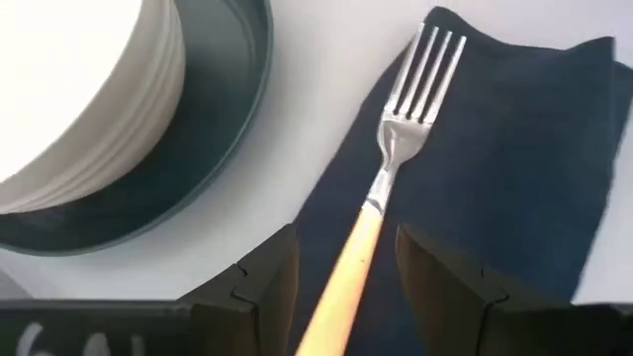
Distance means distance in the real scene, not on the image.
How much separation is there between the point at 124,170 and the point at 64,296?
89 millimetres

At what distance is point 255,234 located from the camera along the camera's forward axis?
16.1 centimetres

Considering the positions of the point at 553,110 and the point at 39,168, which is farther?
the point at 553,110

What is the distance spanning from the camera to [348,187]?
15.1 cm

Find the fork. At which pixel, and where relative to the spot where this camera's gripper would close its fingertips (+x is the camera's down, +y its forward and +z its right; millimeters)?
(382, 185), offset (-16, 39, 19)

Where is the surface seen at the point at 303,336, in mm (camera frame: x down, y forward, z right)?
(66, 136, -6)

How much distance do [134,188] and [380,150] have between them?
0.428 feet

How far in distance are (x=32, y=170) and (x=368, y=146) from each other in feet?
0.411

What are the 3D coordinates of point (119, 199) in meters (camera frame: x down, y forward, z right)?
(0.010, 0.168, -0.104)

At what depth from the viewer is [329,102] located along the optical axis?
17.2 cm

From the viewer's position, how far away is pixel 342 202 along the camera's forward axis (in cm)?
15.0

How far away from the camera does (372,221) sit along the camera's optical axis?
0.466ft

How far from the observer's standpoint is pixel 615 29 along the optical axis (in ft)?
0.508

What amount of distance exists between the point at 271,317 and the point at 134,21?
103 millimetres

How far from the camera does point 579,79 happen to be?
0.133 m

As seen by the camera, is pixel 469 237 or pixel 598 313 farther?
pixel 469 237

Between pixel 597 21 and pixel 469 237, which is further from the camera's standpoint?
pixel 597 21

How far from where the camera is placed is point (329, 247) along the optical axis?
145 millimetres
